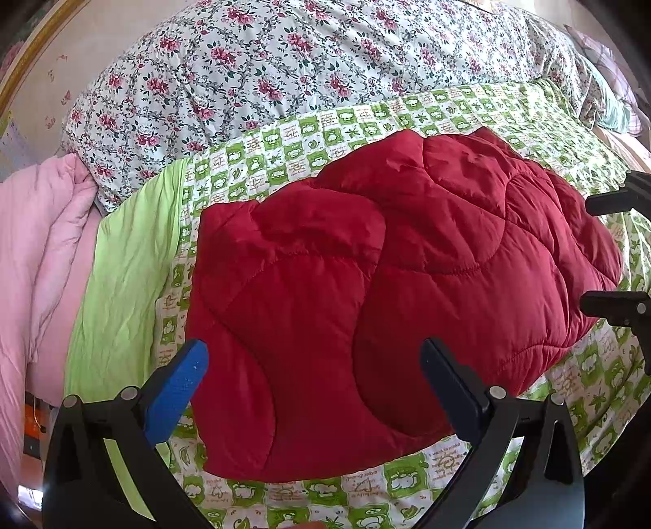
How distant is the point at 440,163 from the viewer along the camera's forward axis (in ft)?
0.759

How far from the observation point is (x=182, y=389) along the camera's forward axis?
81 millimetres

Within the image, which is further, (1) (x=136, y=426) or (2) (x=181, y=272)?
(2) (x=181, y=272)

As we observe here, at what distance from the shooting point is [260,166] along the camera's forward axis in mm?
458

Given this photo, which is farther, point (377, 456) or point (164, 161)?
point (164, 161)

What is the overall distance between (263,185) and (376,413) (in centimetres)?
40.7

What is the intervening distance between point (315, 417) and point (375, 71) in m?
0.606

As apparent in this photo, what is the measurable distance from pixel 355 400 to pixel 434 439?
0.075m

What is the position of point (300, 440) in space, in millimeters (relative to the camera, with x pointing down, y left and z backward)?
(121, 9, -144)

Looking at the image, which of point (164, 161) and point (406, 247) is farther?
point (164, 161)

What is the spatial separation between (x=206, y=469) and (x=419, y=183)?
0.331 metres

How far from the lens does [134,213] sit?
469mm

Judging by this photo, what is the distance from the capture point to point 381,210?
0.711 ft

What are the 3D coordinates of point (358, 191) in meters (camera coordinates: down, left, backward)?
(-0.077, -0.046, -0.248)

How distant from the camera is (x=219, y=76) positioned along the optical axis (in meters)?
0.362

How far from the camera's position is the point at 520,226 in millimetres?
166

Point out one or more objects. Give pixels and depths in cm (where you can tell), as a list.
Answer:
- pink comforter (40, 252)
- red quilted garment (387, 293): 17.1 cm
- floral quilt (265, 73): 38.1 cm
- green-and-white patterned sheet (365, 492)
- plain light-green cloth (126, 276): 41.6 cm

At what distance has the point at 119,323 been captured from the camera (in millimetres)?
350
